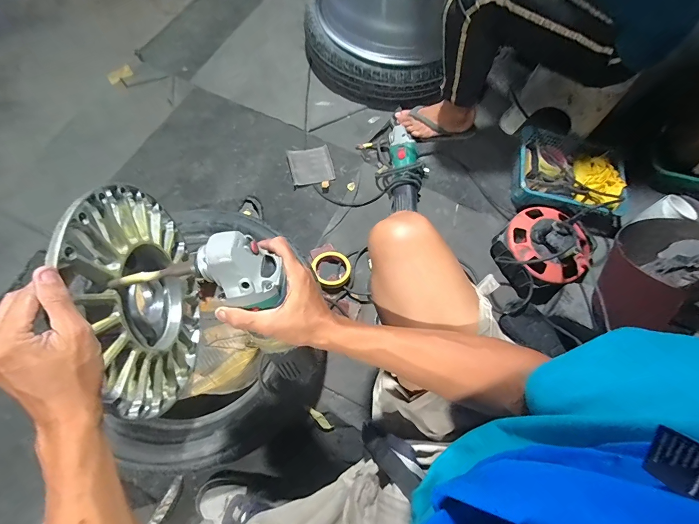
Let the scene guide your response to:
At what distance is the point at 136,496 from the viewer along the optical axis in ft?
2.15

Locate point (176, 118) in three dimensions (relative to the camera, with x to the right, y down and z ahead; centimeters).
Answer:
(-50.6, -42.1, 96.1)

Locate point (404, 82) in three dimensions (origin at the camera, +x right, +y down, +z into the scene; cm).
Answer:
(15.9, -52.2, 95.6)

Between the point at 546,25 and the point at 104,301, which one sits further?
the point at 546,25

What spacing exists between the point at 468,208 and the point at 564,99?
345 mm

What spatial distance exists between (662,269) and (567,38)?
0.48m

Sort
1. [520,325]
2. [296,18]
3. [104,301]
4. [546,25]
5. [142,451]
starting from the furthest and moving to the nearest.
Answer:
1. [296,18]
2. [520,325]
3. [546,25]
4. [142,451]
5. [104,301]

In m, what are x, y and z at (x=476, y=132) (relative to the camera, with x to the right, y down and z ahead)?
(0.390, -0.396, 1.007)

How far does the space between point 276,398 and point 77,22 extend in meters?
1.40

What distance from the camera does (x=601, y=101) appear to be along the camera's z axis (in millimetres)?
800

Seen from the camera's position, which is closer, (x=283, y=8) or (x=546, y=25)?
(x=546, y=25)

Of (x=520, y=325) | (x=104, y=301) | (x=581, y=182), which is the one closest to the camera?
(x=104, y=301)

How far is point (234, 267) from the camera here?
0.34 metres

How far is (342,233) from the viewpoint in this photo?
2.900ft

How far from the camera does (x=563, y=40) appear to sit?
0.67 m

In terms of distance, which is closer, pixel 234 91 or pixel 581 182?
pixel 581 182

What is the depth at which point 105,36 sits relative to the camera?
3.675ft

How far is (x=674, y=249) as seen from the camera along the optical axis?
0.59 meters

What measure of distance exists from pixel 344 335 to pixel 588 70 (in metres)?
0.81

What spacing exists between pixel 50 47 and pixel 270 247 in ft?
4.31

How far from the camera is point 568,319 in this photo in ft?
2.46

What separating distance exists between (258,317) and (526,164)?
83.8 centimetres

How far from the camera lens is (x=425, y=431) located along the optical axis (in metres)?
0.43
